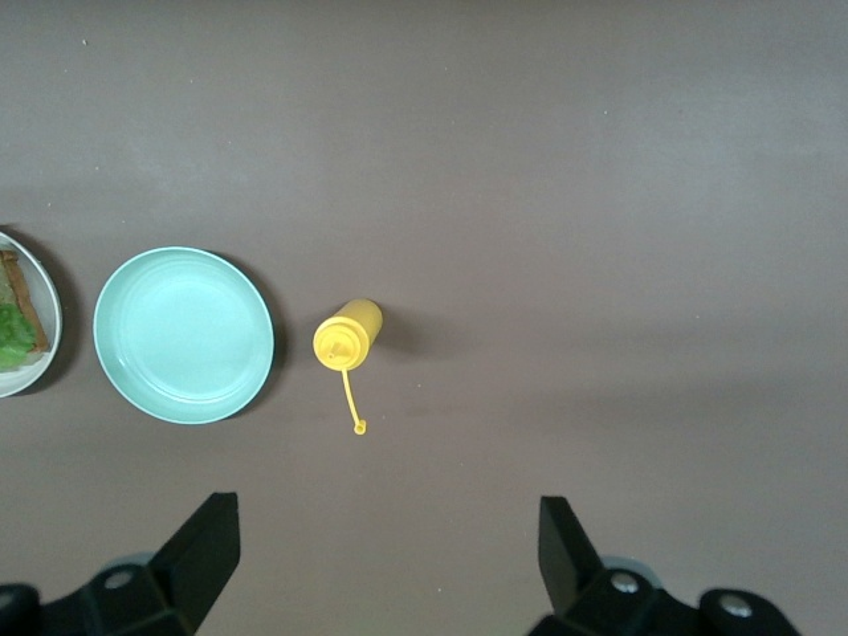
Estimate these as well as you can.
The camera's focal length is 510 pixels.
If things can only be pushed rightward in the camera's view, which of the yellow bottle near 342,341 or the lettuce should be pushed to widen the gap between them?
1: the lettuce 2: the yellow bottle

2

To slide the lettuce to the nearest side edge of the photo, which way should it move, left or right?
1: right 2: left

2

